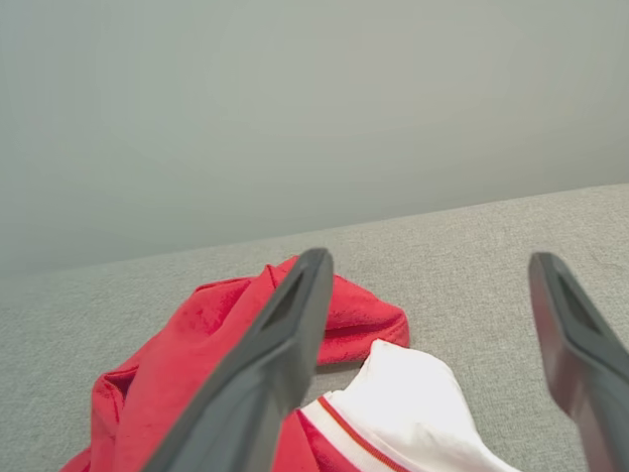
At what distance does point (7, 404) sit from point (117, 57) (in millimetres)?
429

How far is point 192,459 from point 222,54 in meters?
0.60

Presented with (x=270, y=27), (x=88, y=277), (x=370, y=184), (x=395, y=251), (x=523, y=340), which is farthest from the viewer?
(x=370, y=184)

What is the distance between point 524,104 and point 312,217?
322 mm

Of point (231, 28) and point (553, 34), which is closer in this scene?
point (553, 34)

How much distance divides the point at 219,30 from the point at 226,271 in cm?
30.6

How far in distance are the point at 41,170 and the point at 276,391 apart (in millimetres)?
771

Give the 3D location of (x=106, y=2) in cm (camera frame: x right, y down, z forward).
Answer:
(-23.5, -26.8, 60.4)

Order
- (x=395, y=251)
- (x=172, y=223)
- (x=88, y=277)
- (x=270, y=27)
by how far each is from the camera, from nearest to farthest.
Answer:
(x=395, y=251)
(x=88, y=277)
(x=270, y=27)
(x=172, y=223)

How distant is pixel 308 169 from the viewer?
0.67 m

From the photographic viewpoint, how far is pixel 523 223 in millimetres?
408

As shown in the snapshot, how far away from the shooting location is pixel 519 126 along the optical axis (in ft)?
1.89

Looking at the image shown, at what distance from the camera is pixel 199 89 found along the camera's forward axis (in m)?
0.64

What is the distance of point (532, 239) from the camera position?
38.2 cm

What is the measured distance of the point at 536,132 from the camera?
57.7cm

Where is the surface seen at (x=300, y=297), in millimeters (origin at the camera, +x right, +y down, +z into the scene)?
(-2, 11, 94)

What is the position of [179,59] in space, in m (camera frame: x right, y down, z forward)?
(-0.158, -0.212, 0.623)

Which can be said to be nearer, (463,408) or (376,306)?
(463,408)

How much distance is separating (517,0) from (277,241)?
36.8 cm

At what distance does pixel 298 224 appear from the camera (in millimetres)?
717

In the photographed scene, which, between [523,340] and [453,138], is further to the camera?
[453,138]

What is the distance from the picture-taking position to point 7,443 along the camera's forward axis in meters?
0.33

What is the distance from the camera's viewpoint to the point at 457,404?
9.02 inches
